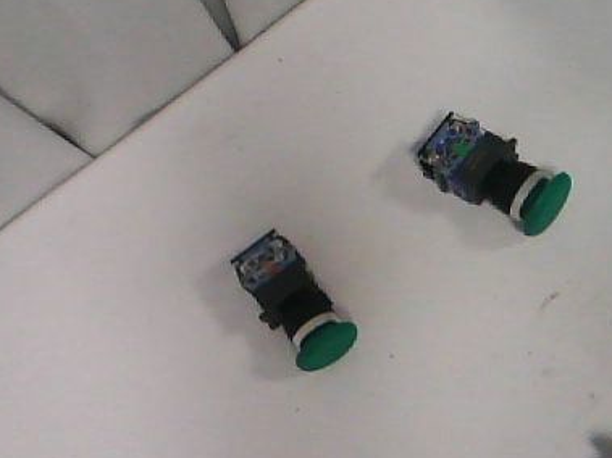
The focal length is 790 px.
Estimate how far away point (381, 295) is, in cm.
44.2
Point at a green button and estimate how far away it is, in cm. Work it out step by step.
Position in the image: (331, 341)
Edges: (295, 363), (355, 327)
Apparent size = √((355 − 295)² + (363 − 327)²) = 70 px
Physical size ≈ 3.6 cm
Distance from the camera = focal length × physical size ÷ apparent size = 790 × 3.6 ÷ 70 = 40.6 cm
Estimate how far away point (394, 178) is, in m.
0.461
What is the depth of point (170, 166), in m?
0.493
